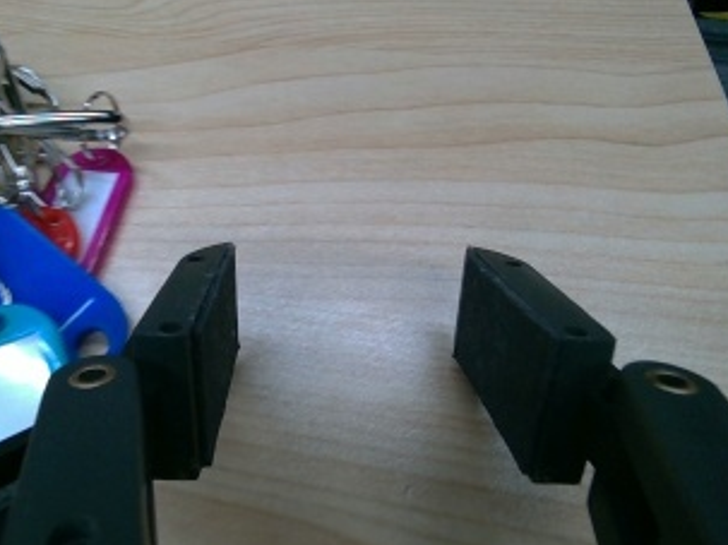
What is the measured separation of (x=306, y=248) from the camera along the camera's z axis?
0.412 feet

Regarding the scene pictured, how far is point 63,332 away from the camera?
0.102 meters

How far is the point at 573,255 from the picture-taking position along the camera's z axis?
0.130 metres

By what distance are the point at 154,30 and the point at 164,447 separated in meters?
0.143

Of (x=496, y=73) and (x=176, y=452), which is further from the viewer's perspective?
(x=496, y=73)

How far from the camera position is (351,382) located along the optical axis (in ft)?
0.364

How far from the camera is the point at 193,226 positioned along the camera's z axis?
0.126 metres

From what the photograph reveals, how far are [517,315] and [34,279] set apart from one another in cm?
9.5

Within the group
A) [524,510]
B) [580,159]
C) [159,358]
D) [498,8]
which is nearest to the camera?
[159,358]

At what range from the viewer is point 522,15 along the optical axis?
0.565 ft

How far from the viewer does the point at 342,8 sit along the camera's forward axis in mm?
170

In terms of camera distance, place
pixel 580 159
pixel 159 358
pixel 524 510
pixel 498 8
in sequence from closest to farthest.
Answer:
pixel 159 358
pixel 524 510
pixel 580 159
pixel 498 8

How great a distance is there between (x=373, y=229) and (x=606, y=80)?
8.7 centimetres

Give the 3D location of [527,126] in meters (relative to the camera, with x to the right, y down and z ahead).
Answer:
(0.044, -0.040, 0.149)

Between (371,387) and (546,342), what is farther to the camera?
(371,387)

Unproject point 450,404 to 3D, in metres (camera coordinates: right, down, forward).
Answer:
(0.017, 0.027, 0.111)

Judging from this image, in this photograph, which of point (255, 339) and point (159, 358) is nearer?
point (159, 358)

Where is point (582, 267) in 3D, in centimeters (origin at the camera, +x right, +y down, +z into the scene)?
(5.1, -0.1, 12.8)

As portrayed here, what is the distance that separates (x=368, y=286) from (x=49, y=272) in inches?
2.77

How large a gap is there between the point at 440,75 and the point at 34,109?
11.9cm

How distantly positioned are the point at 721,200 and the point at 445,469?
0.099 m

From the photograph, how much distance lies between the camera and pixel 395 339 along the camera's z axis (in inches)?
4.58

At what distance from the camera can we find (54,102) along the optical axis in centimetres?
14.1
